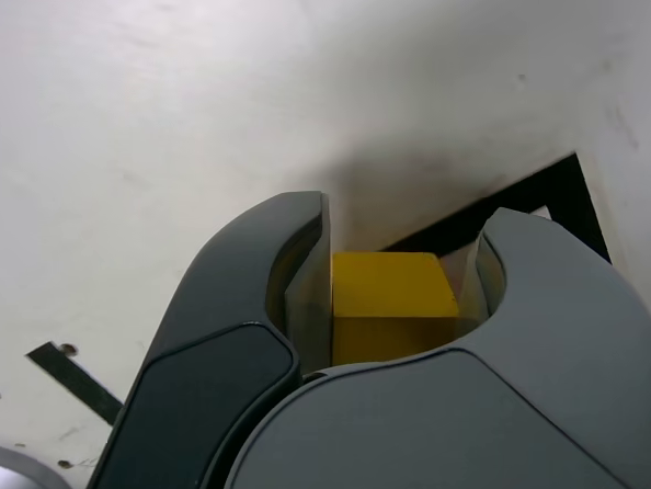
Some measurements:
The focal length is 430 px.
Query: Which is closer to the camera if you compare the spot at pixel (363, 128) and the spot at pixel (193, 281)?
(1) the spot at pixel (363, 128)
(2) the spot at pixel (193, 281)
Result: 2
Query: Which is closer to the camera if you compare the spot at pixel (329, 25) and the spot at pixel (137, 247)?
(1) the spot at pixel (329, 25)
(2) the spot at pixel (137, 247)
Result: 1
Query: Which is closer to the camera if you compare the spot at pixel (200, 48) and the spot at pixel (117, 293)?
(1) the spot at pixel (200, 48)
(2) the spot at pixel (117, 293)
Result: 1
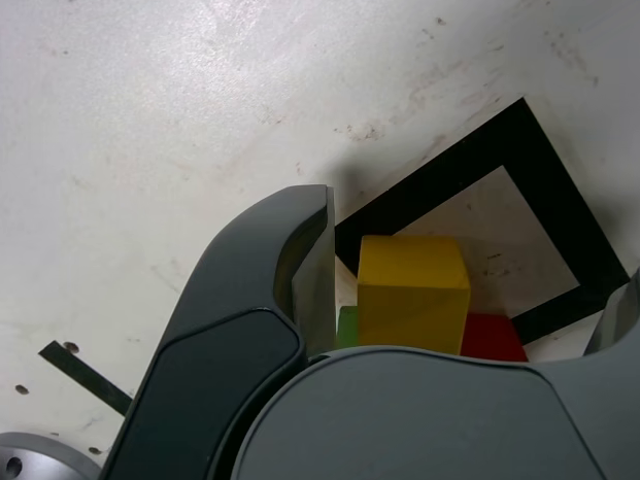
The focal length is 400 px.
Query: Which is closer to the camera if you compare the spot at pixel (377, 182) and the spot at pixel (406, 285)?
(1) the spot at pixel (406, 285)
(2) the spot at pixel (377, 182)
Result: 1
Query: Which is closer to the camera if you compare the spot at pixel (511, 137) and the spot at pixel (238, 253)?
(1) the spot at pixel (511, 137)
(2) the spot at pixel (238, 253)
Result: 2
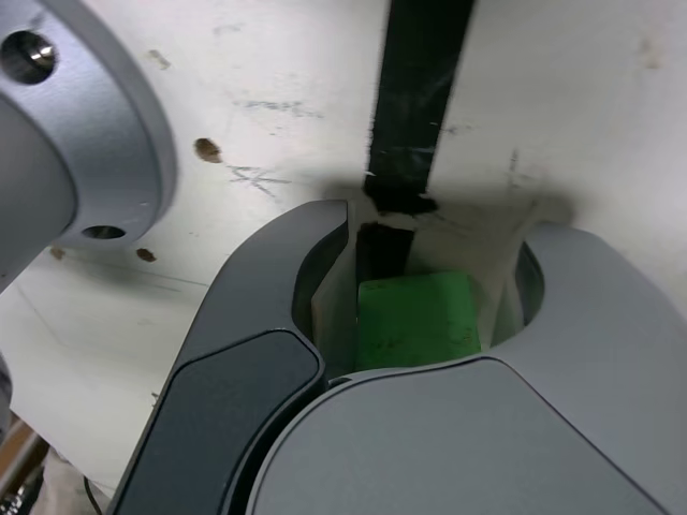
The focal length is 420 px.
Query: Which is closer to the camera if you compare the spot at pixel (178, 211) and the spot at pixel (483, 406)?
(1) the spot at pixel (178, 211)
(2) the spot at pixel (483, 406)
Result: 2
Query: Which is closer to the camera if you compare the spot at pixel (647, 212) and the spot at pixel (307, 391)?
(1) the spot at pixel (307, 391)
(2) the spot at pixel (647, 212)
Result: 1
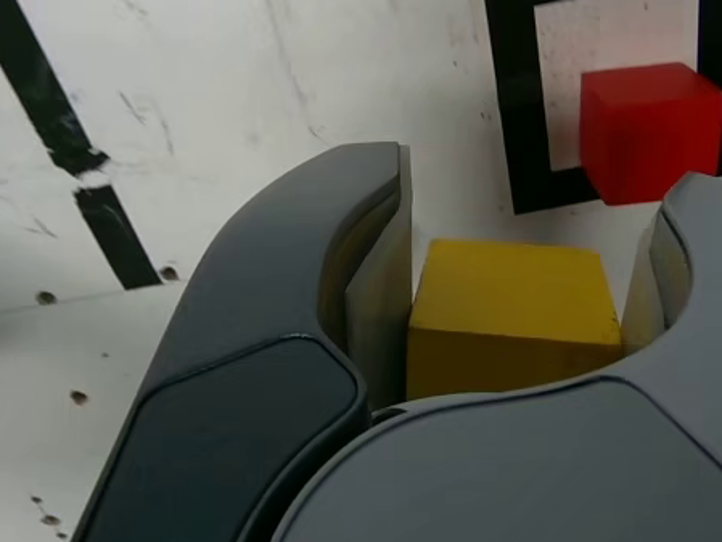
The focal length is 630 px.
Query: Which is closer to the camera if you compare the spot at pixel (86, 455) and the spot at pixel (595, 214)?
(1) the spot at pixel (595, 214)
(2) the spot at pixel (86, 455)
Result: 1
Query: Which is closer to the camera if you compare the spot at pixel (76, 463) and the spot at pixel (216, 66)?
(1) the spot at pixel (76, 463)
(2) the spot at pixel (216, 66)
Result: 2
